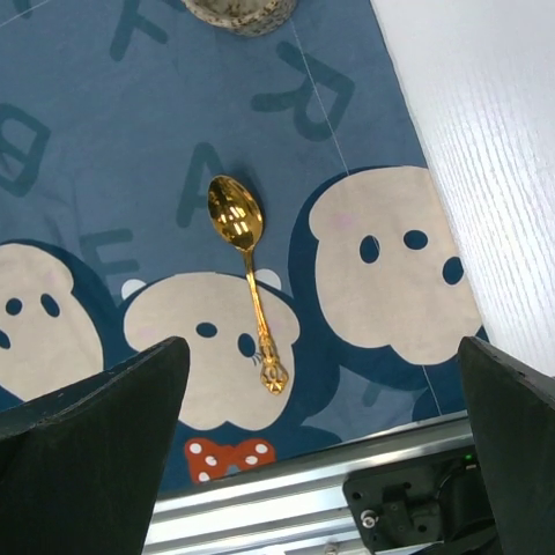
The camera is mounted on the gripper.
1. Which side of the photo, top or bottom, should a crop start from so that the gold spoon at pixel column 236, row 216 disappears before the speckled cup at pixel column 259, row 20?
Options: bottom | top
bottom
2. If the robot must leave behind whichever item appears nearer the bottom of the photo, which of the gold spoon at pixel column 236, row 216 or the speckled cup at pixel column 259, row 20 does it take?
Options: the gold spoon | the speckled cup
the speckled cup
